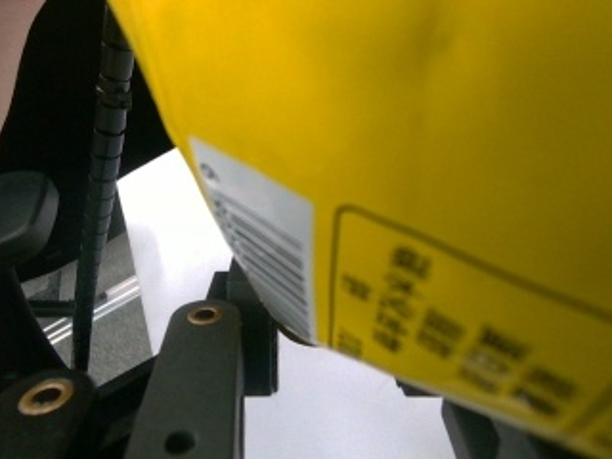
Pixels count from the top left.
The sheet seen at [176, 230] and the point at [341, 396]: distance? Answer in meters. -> 0.184 m.
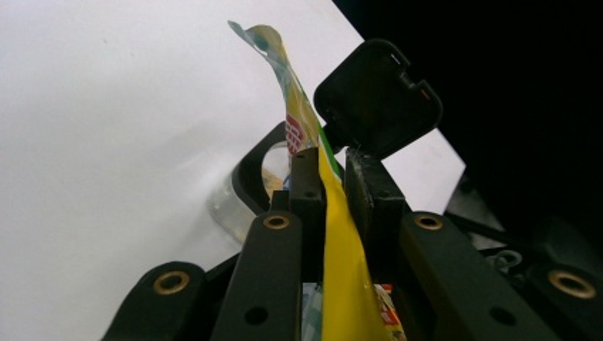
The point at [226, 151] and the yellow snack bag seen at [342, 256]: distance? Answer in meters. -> 0.224 m.
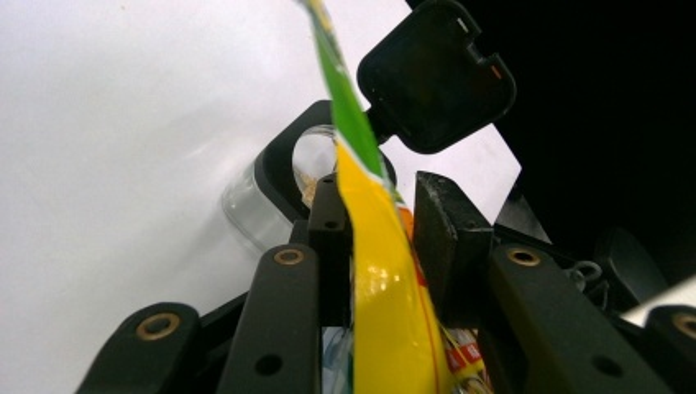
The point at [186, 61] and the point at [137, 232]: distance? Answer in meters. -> 0.127 m.
